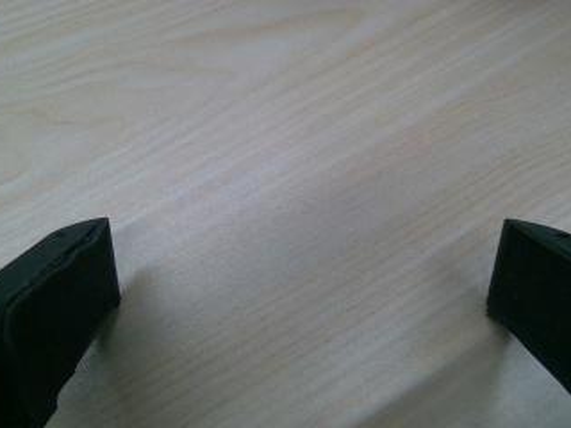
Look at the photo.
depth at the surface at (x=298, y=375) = 89mm
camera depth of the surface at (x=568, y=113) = 126mm
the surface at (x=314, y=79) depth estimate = 129mm
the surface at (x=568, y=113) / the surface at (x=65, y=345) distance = 152mm
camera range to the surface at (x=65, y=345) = 66mm
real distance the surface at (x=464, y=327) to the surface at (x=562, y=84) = 92mm
